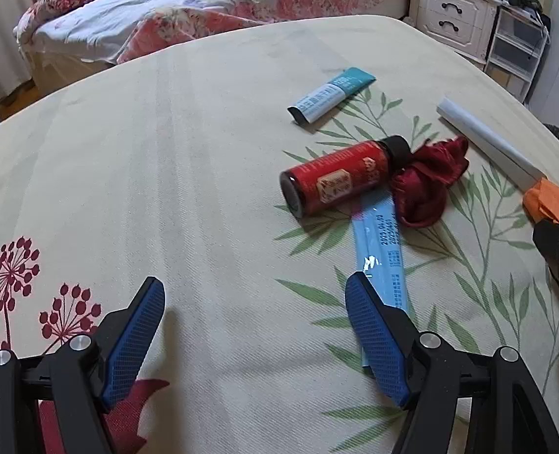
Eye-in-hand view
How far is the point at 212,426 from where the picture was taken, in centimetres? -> 9.4 cm
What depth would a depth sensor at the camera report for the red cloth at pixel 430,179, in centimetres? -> 11.7 cm
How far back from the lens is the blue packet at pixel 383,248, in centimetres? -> 13.0 cm
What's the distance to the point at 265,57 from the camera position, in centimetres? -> 24.5 cm
